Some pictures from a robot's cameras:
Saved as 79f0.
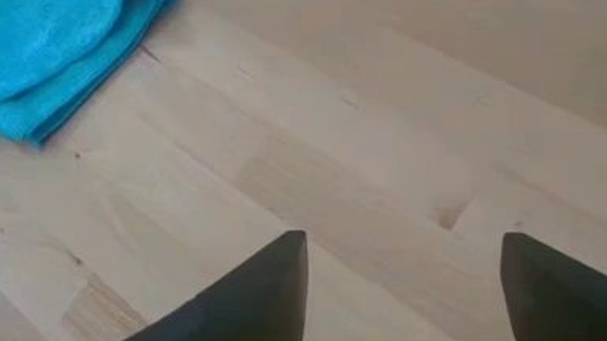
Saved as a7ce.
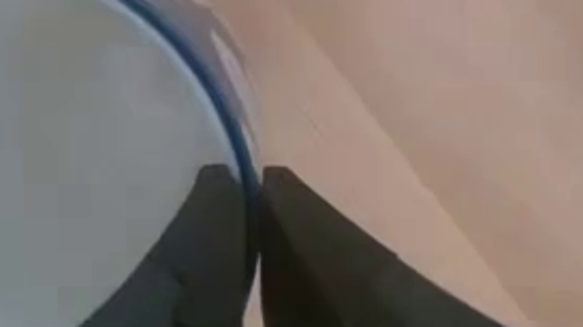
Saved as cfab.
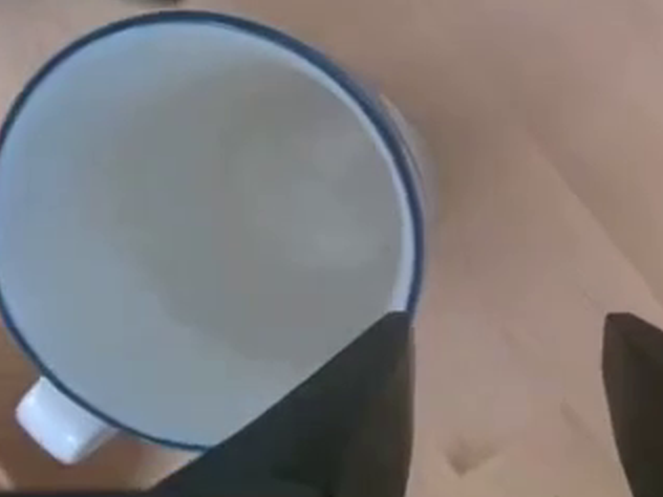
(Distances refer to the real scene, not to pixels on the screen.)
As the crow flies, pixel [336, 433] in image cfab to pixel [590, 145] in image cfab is 0.17 metres.
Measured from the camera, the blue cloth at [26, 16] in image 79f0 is 0.44 metres away.
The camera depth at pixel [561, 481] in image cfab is 0.23 metres.
